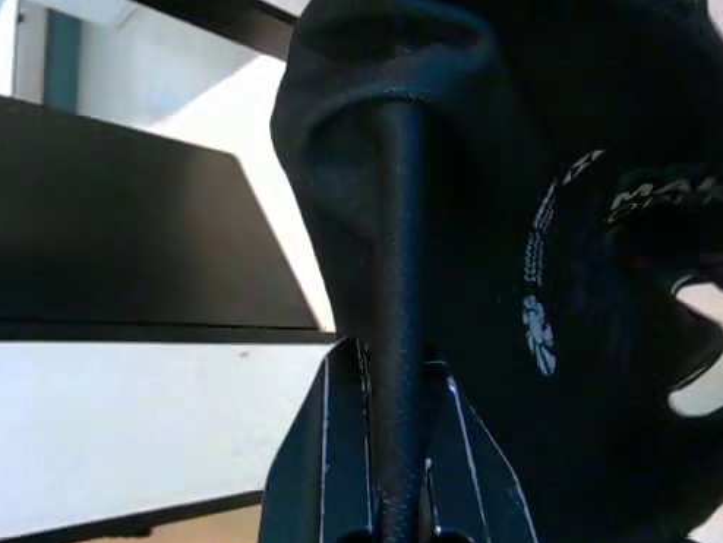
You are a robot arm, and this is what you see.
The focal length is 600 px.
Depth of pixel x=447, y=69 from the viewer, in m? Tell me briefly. Along the camera's viewing axis, pixel x=447, y=69 is 0.111m out.
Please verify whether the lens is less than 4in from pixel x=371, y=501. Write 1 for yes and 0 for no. 1
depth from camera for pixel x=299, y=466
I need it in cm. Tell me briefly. The estimated depth of pixel x=299, y=466 from the camera is 7.7cm.
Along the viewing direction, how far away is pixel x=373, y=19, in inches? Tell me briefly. From the lens, pixel x=373, y=19 is about 4.6in away.
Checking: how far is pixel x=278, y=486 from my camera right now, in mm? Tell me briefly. From the lens, pixel x=278, y=486 is about 83mm away.
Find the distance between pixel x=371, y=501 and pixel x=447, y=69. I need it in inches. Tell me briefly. The estimated distance from pixel x=447, y=69 to pixel x=371, y=501 is 3.1in.
